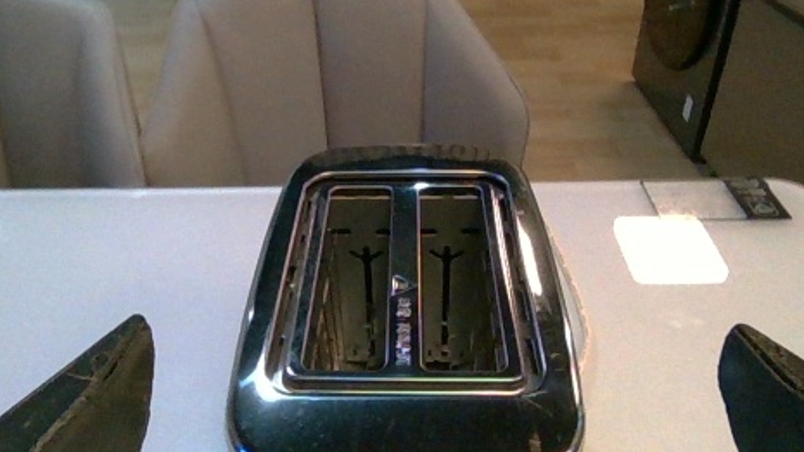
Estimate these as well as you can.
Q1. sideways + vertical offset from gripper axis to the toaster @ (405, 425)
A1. right: 0.2 cm / down: 14.8 cm

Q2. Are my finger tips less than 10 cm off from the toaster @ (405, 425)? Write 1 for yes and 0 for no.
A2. 0

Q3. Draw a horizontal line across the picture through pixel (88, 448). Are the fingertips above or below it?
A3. above

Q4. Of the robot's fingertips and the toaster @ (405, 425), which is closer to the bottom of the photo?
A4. the toaster @ (405, 425)

